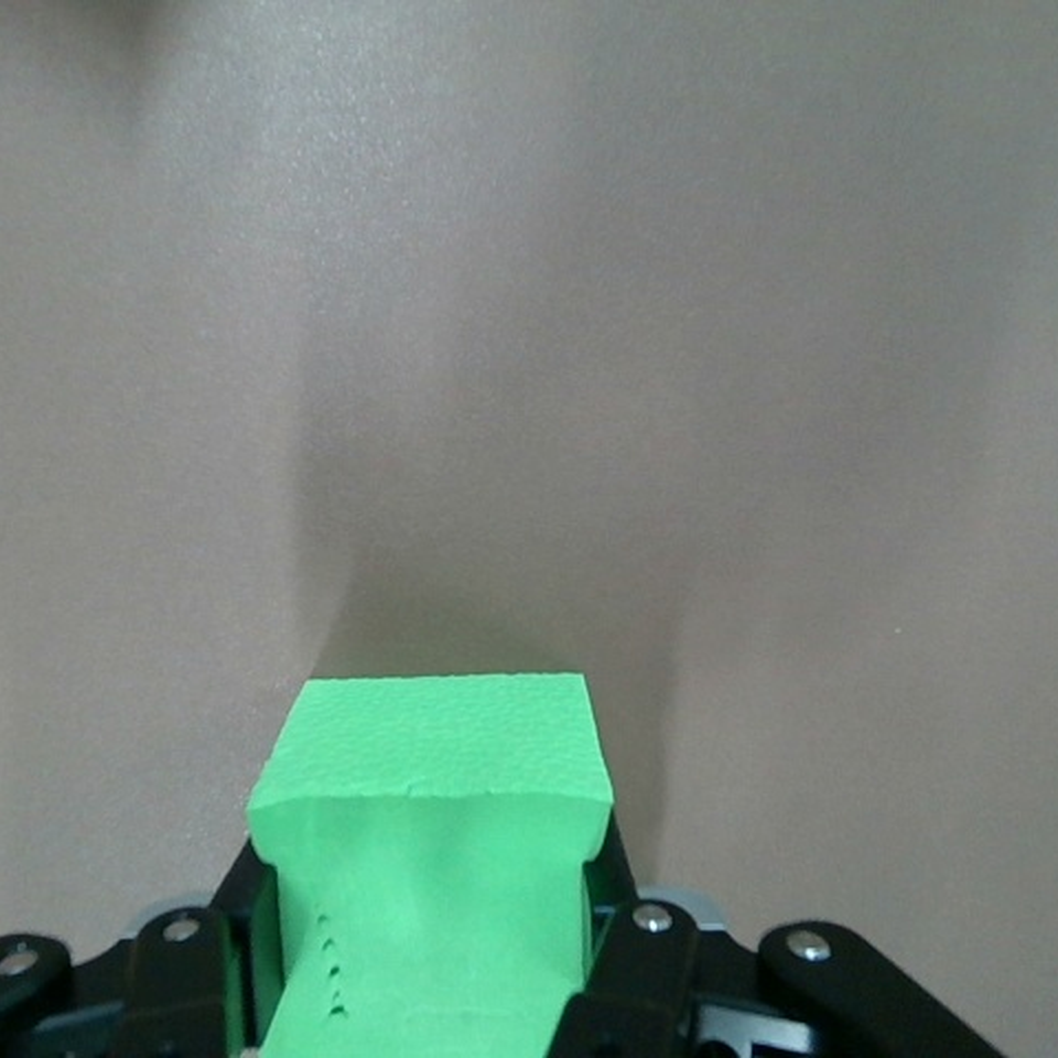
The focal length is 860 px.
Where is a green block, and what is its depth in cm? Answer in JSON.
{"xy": [428, 810], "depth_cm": 12.5}
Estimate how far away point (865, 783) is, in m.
0.192
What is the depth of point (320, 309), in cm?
17.7
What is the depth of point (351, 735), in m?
0.151
